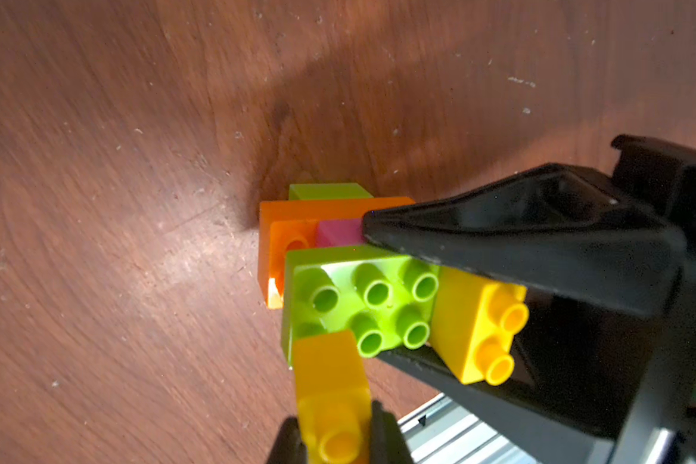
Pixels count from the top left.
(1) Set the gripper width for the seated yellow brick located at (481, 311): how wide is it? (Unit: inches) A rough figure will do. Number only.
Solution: 1
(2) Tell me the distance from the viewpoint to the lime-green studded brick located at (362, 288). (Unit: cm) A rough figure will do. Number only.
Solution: 12
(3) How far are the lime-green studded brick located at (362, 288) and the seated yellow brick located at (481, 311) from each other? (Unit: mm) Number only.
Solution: 37
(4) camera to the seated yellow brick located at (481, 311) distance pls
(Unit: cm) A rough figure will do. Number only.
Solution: 12
